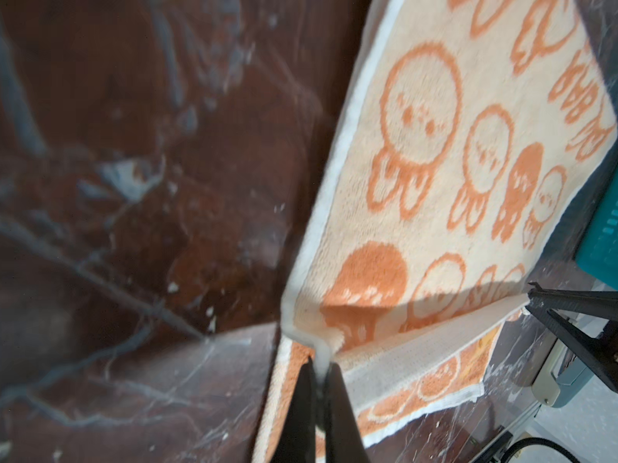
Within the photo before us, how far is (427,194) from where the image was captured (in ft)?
0.410

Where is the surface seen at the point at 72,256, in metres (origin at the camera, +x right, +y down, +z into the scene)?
(-0.061, 0.006, 0.070)

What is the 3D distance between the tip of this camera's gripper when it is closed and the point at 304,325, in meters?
0.023

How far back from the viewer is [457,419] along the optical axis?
287 mm

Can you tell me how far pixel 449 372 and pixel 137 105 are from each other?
0.853ft

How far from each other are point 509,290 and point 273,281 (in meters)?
0.234

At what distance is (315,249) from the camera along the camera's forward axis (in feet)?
0.343

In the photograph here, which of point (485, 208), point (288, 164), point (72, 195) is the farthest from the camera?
point (485, 208)

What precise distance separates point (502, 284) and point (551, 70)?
0.491 ft

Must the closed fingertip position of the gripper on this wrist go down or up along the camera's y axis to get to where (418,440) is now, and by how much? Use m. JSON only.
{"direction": "down", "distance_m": 0.136}

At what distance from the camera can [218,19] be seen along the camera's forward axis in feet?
0.225

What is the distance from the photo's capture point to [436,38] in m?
0.098

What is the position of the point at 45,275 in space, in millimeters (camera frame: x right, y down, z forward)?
(-66, 10, 69)

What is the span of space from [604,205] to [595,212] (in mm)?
12

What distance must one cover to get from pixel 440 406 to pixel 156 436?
23.3cm

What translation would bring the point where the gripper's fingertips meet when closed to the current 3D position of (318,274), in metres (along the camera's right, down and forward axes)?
(0.000, -0.034, 0.015)

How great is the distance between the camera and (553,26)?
13.4 cm

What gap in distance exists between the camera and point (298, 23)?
7.8cm

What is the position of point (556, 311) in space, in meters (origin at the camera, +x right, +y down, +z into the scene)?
(0.235, 0.071, 0.235)

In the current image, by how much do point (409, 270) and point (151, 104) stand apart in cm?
12.8

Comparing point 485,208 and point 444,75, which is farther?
point 485,208

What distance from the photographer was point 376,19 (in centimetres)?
8.7

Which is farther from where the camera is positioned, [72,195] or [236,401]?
[236,401]

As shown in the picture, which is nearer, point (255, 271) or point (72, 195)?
point (72, 195)

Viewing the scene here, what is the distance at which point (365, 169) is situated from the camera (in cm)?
10.3

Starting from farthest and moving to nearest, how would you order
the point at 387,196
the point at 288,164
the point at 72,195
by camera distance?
the point at 387,196 > the point at 288,164 > the point at 72,195

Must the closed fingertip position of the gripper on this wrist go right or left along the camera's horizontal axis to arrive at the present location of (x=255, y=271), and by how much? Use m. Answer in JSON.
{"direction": "left", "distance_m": 0.024}
